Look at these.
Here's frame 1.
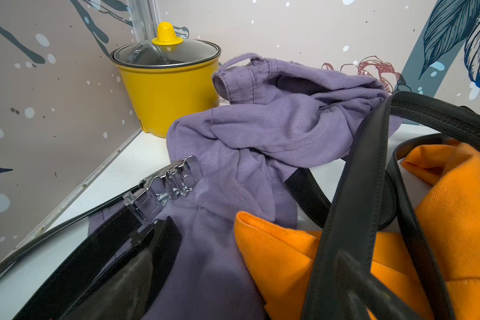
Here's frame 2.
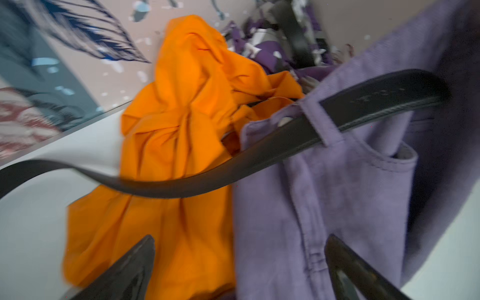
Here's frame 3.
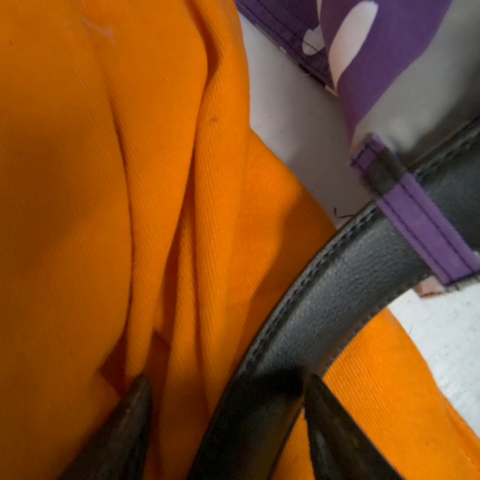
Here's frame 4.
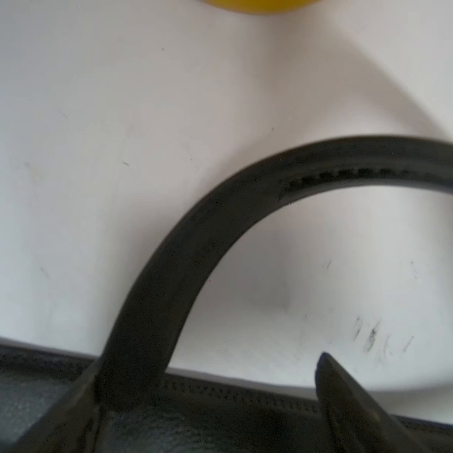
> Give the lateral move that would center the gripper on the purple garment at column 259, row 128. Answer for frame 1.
Right: 2.1 cm
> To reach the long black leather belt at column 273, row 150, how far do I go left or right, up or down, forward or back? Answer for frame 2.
Right: 3.2 cm, up: 1.3 cm, forward: 7.9 cm
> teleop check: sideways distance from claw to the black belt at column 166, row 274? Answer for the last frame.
Left: 1.8 cm
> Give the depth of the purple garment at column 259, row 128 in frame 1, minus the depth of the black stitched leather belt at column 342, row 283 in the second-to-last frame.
14.0 cm
